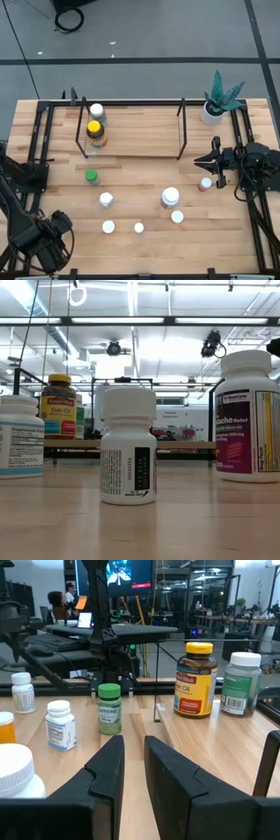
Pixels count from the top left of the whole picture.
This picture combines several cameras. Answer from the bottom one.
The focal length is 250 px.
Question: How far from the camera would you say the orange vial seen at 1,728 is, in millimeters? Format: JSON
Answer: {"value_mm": 403}

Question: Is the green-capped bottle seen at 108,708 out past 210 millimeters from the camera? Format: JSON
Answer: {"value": true}

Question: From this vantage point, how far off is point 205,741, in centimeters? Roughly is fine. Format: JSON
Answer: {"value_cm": 41}

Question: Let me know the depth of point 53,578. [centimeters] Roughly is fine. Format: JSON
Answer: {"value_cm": 465}

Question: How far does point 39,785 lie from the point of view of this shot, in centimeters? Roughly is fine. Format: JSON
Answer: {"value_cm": 21}

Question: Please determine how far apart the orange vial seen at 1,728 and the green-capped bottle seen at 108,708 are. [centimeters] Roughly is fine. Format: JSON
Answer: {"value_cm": 20}

